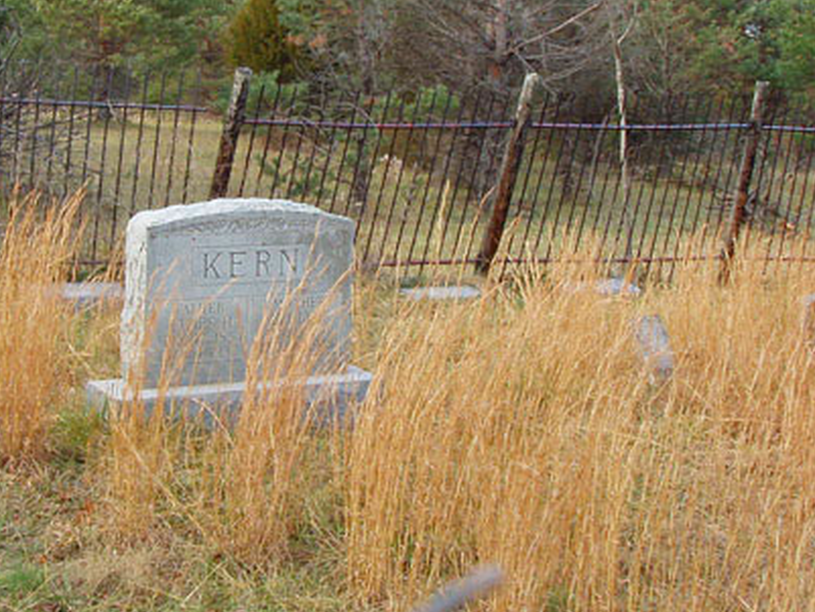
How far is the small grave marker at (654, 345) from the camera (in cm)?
628.1
